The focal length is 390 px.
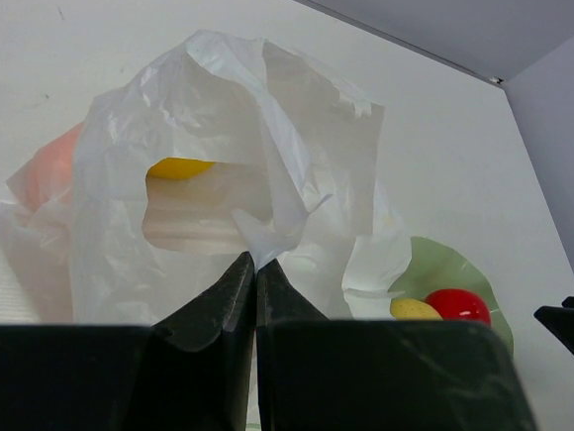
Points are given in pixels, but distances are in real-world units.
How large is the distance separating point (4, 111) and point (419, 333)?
1.440 feet

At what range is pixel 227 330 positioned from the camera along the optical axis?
0.07 m

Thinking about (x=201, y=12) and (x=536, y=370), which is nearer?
(x=201, y=12)

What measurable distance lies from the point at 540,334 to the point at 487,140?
0.38m

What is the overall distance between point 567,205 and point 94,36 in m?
0.91

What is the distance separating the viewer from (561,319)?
328 millimetres

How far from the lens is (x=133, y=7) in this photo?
1.560ft

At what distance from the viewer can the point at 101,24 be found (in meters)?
0.44

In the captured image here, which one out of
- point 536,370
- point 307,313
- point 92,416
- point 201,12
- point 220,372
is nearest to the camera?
point 92,416

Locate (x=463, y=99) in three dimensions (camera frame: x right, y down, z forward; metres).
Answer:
(0.365, -0.239, 0.807)

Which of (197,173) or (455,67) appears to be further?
(455,67)

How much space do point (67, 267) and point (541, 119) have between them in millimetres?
971

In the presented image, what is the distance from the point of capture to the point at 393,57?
2.418 ft

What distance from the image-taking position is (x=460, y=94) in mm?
810

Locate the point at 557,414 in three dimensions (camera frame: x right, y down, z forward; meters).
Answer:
(0.391, 0.288, 0.567)

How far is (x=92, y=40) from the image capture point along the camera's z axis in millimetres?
429

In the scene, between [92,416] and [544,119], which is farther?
[544,119]

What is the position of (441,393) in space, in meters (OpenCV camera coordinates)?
(0.012, 0.014, 0.030)

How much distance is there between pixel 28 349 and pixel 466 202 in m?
0.71

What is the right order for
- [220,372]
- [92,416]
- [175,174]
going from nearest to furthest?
1. [92,416]
2. [220,372]
3. [175,174]

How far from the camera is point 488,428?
29mm

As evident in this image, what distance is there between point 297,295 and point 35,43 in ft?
1.47

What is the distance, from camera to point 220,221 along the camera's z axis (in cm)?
40.9
